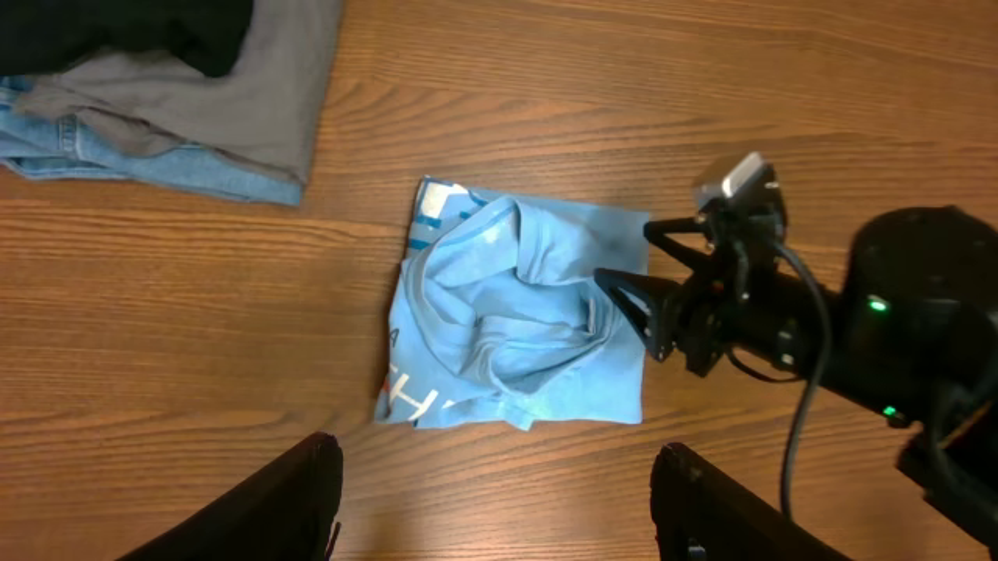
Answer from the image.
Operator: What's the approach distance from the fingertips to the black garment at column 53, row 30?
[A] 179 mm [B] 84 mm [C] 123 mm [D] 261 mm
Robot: D
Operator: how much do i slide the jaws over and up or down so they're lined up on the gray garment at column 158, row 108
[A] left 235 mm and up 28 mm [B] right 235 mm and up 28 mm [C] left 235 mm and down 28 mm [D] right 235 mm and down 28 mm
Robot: A
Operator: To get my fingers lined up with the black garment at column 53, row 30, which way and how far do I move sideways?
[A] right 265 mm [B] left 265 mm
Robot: B
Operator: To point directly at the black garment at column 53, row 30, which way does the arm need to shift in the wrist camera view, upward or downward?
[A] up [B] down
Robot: A
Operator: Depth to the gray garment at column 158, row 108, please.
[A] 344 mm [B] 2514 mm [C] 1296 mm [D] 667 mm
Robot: A
